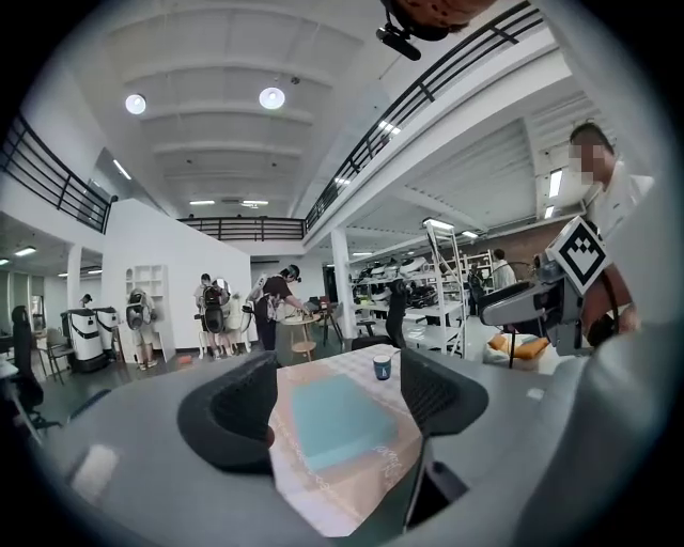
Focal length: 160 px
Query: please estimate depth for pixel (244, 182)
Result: 5.741 m
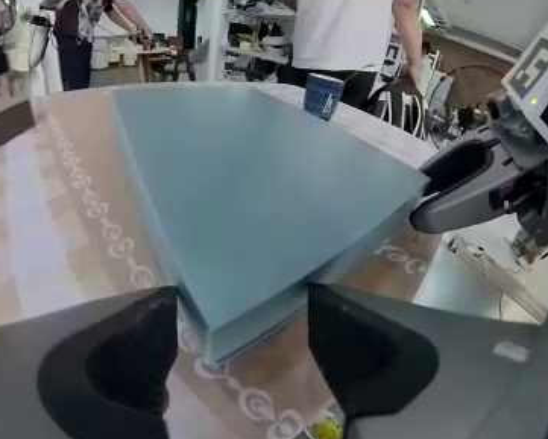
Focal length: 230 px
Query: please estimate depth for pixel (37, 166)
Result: 0.178 m
